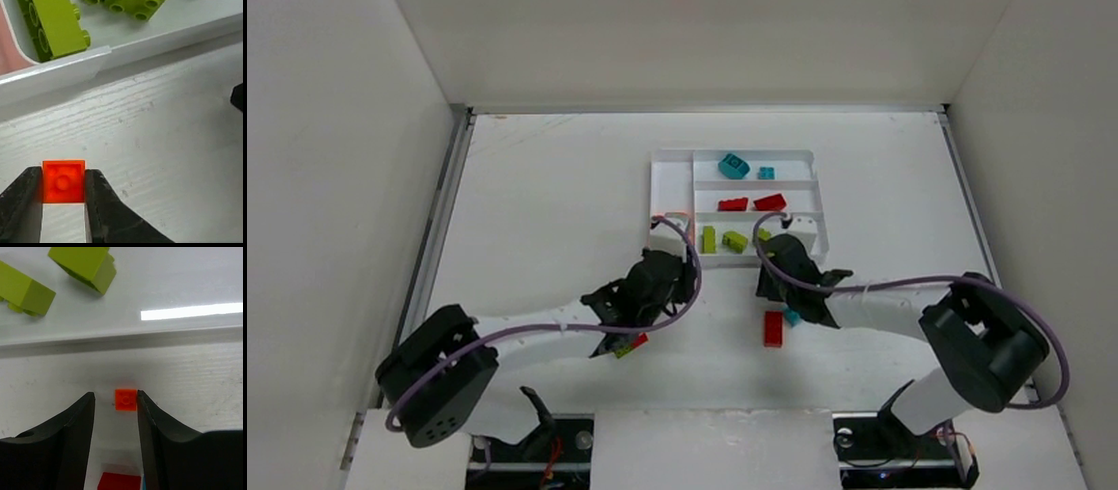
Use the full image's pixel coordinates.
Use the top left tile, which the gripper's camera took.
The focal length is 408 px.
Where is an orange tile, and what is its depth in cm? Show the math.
Pixel: (63, 182)
Edges: (64, 160), (64, 203)
Apparent span = 203 - 160 = 43 px
Real span ≈ 1.5 cm
Depth = focal length × real span / apparent span = 408 × 1.5 / 43 = 14.2 cm
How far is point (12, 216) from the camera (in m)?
0.096
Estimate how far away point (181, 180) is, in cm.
24.7
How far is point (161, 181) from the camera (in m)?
0.244
